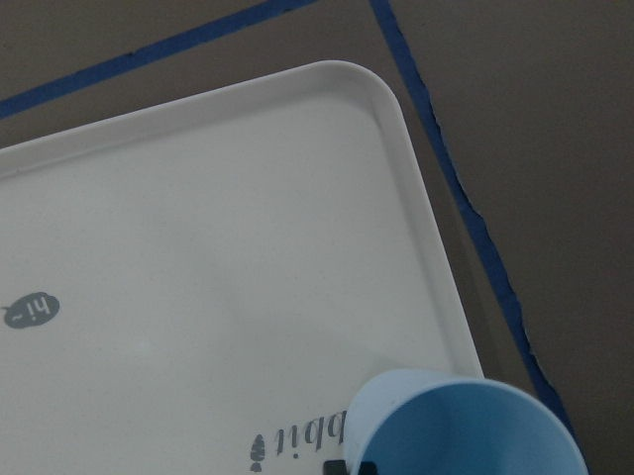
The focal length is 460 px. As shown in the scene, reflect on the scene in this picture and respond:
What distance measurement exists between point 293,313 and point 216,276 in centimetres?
4.3

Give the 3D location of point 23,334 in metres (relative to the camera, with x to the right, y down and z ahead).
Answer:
(-0.146, 0.047, 0.228)

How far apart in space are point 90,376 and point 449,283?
7.16 inches

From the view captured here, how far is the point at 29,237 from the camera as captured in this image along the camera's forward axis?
0.233m

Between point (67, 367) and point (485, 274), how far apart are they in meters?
0.212

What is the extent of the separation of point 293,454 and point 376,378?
5.4 cm

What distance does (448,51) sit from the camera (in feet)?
0.798

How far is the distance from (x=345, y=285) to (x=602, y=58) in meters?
0.182

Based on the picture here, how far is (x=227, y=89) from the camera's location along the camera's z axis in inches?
9.25

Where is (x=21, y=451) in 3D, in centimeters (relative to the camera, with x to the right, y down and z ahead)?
(-14.4, 10.3, 22.2)

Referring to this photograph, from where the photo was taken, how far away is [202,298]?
0.230 meters

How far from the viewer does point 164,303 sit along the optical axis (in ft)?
0.754

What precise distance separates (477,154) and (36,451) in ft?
0.868

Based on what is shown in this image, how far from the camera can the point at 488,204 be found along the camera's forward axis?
0.769 ft

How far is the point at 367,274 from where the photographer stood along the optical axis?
0.230m

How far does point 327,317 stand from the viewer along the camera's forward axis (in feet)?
0.749

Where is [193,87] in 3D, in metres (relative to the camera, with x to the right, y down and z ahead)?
(-0.065, -0.080, 0.242)

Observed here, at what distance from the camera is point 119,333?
22.8 centimetres
